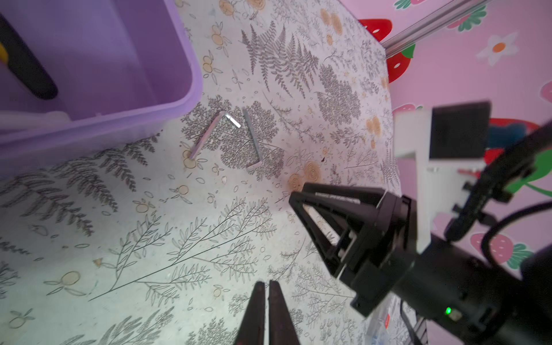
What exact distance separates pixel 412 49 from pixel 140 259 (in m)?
0.780

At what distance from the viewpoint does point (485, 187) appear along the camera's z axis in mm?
125

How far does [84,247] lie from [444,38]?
797 mm

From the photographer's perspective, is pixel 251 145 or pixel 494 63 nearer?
pixel 251 145

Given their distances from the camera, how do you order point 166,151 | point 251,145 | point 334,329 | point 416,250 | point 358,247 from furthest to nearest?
point 334,329 → point 251,145 → point 166,151 → point 358,247 → point 416,250

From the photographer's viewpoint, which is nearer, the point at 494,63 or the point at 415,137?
the point at 415,137

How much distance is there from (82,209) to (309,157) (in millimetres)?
251

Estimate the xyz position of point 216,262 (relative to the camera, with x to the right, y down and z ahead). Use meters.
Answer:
(-0.050, 0.074, 0.188)

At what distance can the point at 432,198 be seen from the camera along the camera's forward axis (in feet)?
0.438

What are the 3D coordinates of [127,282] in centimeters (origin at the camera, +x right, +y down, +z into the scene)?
(-10.5, 7.1, 14.4)

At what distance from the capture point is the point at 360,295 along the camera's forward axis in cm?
14.2

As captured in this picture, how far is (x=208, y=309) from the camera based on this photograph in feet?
0.586

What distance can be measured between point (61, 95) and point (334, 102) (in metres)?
0.352

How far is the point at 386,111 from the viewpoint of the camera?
0.512 metres

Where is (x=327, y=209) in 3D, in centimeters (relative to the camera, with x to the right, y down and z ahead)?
(5.3, 2.4, 17.1)

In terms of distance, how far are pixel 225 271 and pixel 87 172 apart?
0.446 ft

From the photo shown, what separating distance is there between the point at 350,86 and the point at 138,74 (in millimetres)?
378

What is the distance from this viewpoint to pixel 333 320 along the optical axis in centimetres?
29.2

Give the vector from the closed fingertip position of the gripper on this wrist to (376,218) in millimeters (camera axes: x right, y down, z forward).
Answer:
(81, -25, 48)

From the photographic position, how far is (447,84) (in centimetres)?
50.1

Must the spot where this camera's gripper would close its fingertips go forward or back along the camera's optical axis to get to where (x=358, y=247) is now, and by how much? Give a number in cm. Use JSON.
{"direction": "forward", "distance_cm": 5.4}

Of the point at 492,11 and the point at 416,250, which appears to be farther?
the point at 492,11

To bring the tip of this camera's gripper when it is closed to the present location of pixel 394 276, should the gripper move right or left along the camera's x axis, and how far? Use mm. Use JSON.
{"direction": "right", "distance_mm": 82}

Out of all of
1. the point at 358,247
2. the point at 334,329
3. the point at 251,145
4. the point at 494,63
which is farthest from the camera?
the point at 494,63

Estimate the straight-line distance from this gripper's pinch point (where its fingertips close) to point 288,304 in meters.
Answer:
0.173

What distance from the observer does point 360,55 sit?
0.444 m

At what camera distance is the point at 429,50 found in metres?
0.528
